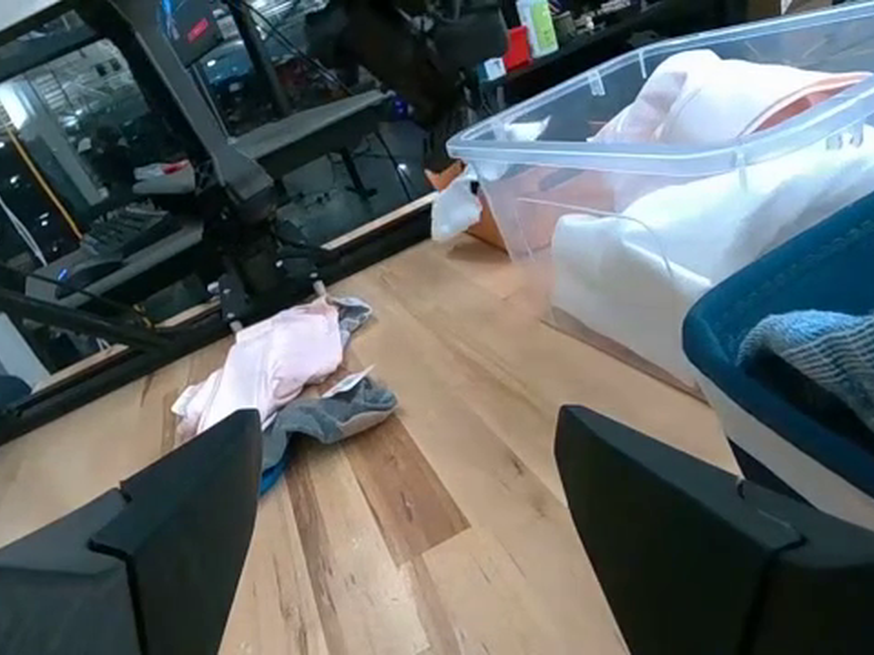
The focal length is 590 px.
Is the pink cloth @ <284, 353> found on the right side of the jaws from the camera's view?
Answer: No.
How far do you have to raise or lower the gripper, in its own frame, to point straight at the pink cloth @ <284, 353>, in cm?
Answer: 14.6 cm down.
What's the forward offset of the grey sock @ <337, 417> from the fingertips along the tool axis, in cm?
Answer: About 26.9 cm.
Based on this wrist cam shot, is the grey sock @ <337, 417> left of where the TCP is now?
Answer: Yes.
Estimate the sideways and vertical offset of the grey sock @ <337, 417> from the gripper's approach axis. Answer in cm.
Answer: 2.9 cm left, 14.9 cm down.
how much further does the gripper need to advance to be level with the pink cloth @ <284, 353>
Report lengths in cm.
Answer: About 37.5 cm.
